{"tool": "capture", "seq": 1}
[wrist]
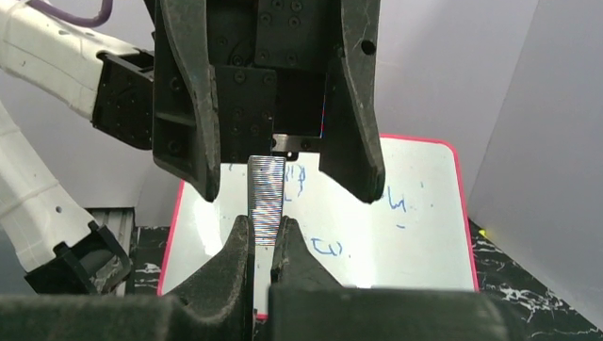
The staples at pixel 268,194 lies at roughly fourteen centimetres from the camera.
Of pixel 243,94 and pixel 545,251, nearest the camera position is pixel 243,94.
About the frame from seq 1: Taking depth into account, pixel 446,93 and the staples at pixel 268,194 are seventy-seven centimetres apart.
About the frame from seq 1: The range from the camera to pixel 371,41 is twenty centimetres.
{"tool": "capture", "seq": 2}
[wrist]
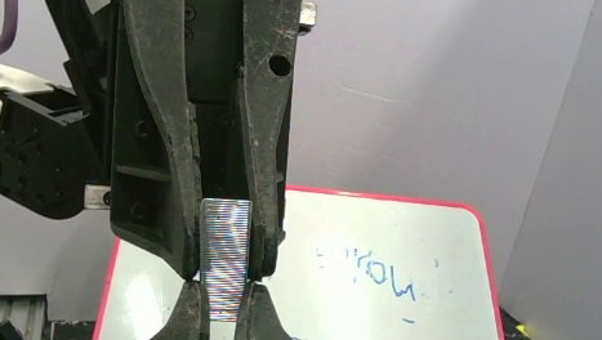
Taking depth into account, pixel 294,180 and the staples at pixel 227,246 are sixty-five centimetres apart.
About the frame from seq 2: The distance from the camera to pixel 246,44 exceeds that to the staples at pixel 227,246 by five centimetres.
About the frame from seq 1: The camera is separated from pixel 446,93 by eighty-three centimetres.
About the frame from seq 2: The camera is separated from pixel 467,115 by eighty-five centimetres.
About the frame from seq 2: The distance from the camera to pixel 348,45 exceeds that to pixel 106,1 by forty-nine centimetres.
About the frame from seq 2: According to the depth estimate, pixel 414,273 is sixty-one centimetres from the camera.
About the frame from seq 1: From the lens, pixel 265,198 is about fourteen centimetres away.
